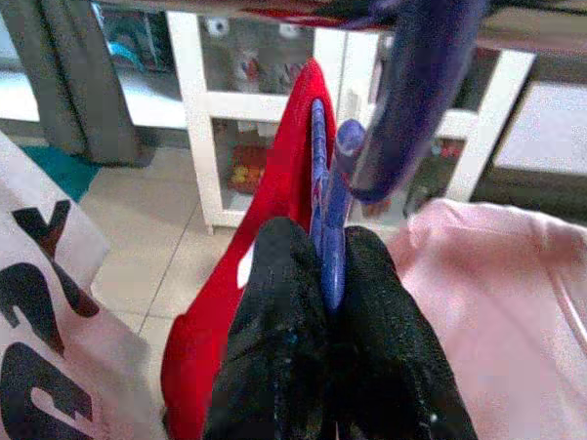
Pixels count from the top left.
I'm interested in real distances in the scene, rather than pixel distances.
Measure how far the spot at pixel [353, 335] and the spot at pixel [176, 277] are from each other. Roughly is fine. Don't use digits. One hundred seven centimetres.
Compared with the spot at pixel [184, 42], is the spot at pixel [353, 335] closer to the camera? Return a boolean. True
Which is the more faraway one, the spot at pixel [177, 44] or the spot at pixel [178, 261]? The spot at pixel [178, 261].
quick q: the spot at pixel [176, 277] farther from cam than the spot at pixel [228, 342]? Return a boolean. True
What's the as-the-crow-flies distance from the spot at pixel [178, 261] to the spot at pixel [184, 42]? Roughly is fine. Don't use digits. Fifty-eight centimetres.
